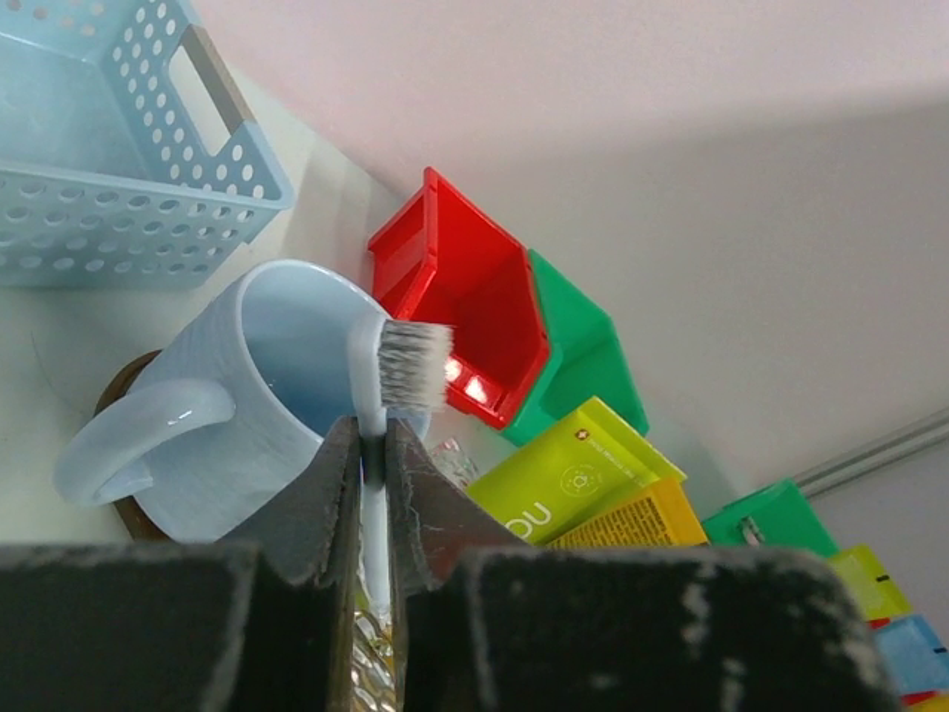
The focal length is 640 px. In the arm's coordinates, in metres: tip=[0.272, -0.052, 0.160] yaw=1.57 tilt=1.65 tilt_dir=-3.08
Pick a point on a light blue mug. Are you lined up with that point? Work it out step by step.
Light blue mug: at (206, 438)
Spot straight below the gripper: (106, 652)
Offset right in the picture ~ -0.012 m (as if seen from straight overhead; perspective puts the point's pixel right of the landing spot)
Offset up in the picture ~ 0.041 m
Picture right, in the arm's axes = (cos(yaw), sin(yaw)) = (cos(1.57), sin(1.57)) = (0.001, 1.000)
Picture up, in the arm's axes = (-sin(yaw), cos(yaw)) = (-1.000, 0.001)
Move = offset right * picture right + offset up * picture up = -0.012 * (0.001, 1.000) + 0.041 * (-1.000, 0.001) = (-0.041, -0.012) m
New position = tip + move = (0.272, -0.052) + (-0.041, -0.012) = (0.231, -0.064) m
Length of the move = sqrt((-0.041)**2 + (-0.012)**2) = 0.043 m
Lined up (within 0.02 m)? 0.043 >= 0.02, so no
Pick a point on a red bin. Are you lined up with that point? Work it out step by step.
Red bin: at (451, 278)
Spot straight below the gripper: (106, 652)
Offset right in the picture ~ 0.195 m
Offset up in the picture ~ 0.370 m
Picture right, in the arm's axes = (cos(yaw), sin(yaw)) = (cos(1.57), sin(1.57)) = (0.001, 1.000)
Picture up, in the arm's axes = (-sin(yaw), cos(yaw)) = (-1.000, 0.001)
Move = offset right * picture right + offset up * picture up = 0.195 * (0.001, 1.000) + 0.370 * (-1.000, 0.001) = (-0.370, 0.195) m
New position = tip + move = (0.272, -0.052) + (-0.370, 0.195) = (-0.098, 0.143) m
Length of the move = sqrt((-0.370)**2 + 0.195**2) = 0.418 m
Lined up (within 0.02 m)? 0.418 >= 0.02, so no
